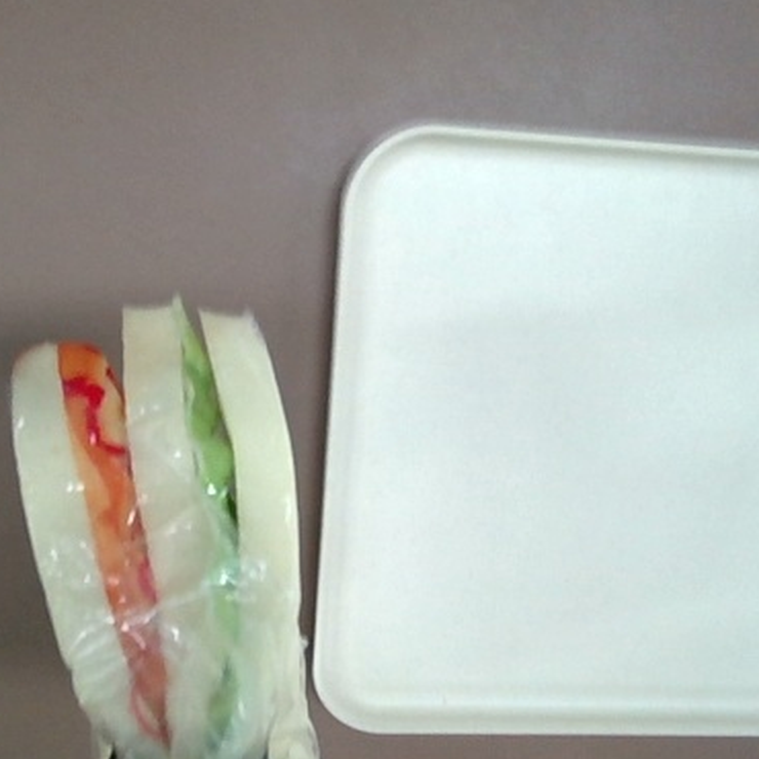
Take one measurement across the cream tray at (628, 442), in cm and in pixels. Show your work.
Real span ≈ 27.6 cm
Edges: (634, 735), (640, 142)
Span in pixels = √((640 - 634)² + (735 - 142)²) = 593 px
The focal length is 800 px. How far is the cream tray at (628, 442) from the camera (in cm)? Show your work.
Depth = focal length · real span / span in pixels = 800 · 27.6 / 593 = 37.2 cm
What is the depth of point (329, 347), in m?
0.33
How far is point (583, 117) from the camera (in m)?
0.32
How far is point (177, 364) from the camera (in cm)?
13.4
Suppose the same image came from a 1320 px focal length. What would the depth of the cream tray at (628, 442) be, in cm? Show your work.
Depth = focal length · real span / span in pixels = 1320 · 27.6 / 593 = 61.4 cm
